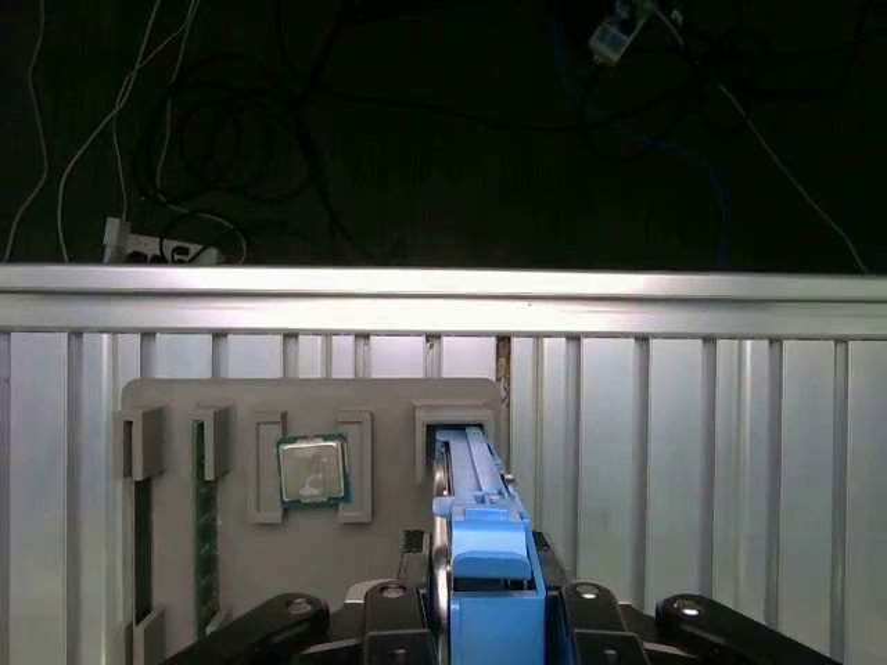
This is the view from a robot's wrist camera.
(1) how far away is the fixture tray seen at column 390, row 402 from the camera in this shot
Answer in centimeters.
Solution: The camera is 30.2 centimeters from the fixture tray seen at column 390, row 402.
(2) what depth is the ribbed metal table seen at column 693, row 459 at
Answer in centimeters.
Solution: The camera is 31.7 centimeters from the ribbed metal table seen at column 693, row 459.
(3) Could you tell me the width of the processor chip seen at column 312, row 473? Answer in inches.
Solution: roughly 1.4 inches
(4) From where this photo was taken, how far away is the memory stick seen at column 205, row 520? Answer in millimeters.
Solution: It's 284 millimeters away.
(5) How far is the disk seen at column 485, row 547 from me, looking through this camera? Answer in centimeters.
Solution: Looks like 12.4 centimeters.
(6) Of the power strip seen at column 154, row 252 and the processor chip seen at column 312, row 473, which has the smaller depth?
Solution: The processor chip, I think.
